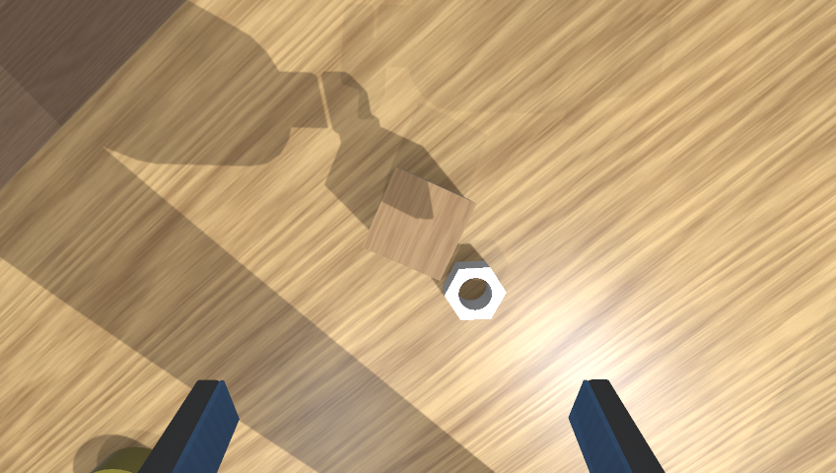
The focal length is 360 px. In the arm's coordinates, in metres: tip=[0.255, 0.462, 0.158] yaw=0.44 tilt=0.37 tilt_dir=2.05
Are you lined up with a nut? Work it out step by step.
Nut: at (475, 305)
Where the gripper would land: (410, 278)
Gap right in the picture ≈ 0.041 m
Gap up in the picture ≈ -0.014 m
Picture right, in the arm's axes = (cos(yaw), sin(yaw)) = (cos(0.44), sin(0.44)) = (0.905, 0.426)
Picture up, in the arm's axes = (-sin(yaw), cos(yaw)) = (-0.426, 0.905)
Move = gap right × picture right + gap up × picture up = 0.041 × (0.905, 0.426) + (-0.014) × (-0.426, 0.905) = (0.043, 0.005) m
New position = tip + move = (0.255, 0.462) + (0.043, 0.005) = (0.298, 0.467) m
Length of the move = √(0.043² + 0.005²) = 0.043 m
Lined up (within 0.02 m)? 0.043 ≥ 0.02, so no
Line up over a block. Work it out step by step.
Block: at (418, 224)
Where the gripper would land: (410, 278)
Gap right in the picture ≈ 0.004 m
Gap up in the picture ≈ 0.041 m
Picture right, in the arm's axes = (cos(yaw), sin(yaw)) = (cos(0.44), sin(0.44)) = (0.905, 0.426)
Picture up, in the arm's axes = (-sin(yaw), cos(yaw)) = (-0.426, 0.905)
Move = gap right × picture right + gap up × picture up = 0.004 × (0.905, 0.426) + 0.041 × (-0.426, 0.905) = (-0.014, 0.039) m
New position = tip + move = (0.255, 0.462) + (-0.014, 0.039) = (0.241, 0.501) m
Length of the move = √((-0.014)² + 0.039²) = 0.041 m
Lined up before the move (within 0.02 m)? 0.041 ≥ 0.02, so no
